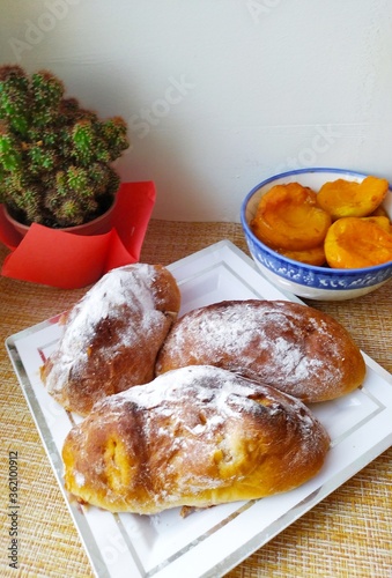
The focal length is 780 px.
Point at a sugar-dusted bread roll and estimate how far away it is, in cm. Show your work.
Location: (192, 444)
Edge pixels: (63, 458), (324, 430)
Span in pixels = √((324 - 63)² + (458 - 430)²) = 262 px
Physical span ≈ 14.3 cm
Distance from the camera = focal length × physical span / span in pixels = 780 × 14.3 / 262 = 42.6 cm
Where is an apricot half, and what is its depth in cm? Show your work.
Location: (290, 219)
Edge pixels: (256, 213), (330, 224)
Span in pixels = √((330 - 256)² + (224 - 213)²) = 75 px
Physical span ≈ 5.2 cm
Distance from the camera = focal length × physical span / span in pixels = 780 × 5.2 / 75 = 54.1 cm
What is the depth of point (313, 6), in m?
0.506
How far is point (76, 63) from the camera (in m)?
0.563
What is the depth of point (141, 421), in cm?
43.3
